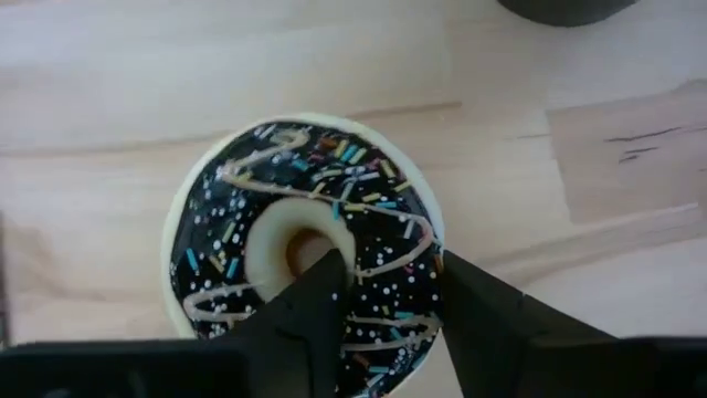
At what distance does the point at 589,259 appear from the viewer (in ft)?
0.423

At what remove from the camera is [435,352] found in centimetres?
12.2

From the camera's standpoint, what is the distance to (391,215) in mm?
92

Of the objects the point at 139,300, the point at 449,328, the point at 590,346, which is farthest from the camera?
the point at 139,300

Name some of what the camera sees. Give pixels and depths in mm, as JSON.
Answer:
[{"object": "chocolate-iced donut", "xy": [304, 249], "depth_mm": 109}]

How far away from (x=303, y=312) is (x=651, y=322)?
0.133 meters

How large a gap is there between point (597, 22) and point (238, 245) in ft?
0.520

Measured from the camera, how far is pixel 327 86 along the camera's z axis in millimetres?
130

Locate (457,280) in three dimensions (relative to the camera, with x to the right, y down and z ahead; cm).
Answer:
(2.4, 1.8, 8.4)

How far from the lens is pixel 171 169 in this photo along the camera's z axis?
0.122 meters

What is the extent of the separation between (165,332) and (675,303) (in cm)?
17.9

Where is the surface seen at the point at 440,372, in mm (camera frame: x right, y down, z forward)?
(29, 58, 121)

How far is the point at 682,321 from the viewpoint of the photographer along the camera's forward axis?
12.8 centimetres

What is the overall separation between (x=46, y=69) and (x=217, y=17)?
0.061 meters

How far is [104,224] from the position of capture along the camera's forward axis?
119 mm

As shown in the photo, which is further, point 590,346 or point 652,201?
point 652,201

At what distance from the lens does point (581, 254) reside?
0.423ft

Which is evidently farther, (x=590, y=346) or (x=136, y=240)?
(x=136, y=240)
